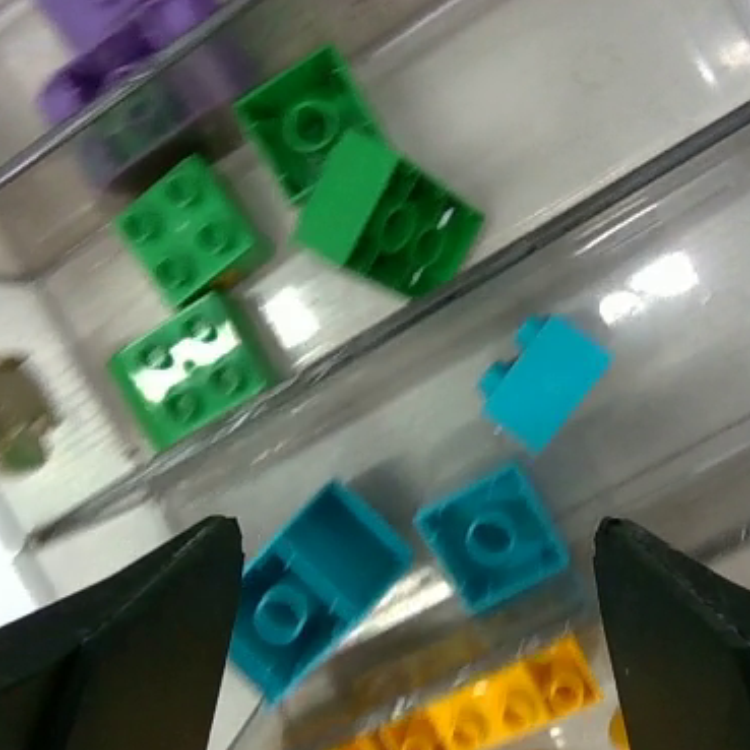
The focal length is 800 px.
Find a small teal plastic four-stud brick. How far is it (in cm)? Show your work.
Location: (336, 557)
Opposite edges: (265, 548), (348, 632)
Span in pixels = √((348 - 265)² + (632 - 548)²) = 118 px
Actual span ≈ 3.1 cm
Depth = focal length · actual span / span in pixels = 800 · 3.1 / 118 = 21.0 cm
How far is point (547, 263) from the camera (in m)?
0.228
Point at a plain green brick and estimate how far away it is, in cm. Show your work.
Location: (183, 228)
Opposite edges: (151, 187), (227, 285)
Span in pixels = √((227 - 151)² + (285 - 187)²) = 124 px
Actual span ≈ 3.4 cm
Depth = focal length · actual span / span in pixels = 800 · 3.4 / 124 = 21.9 cm
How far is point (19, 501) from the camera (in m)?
0.203
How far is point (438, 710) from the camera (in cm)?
22.6
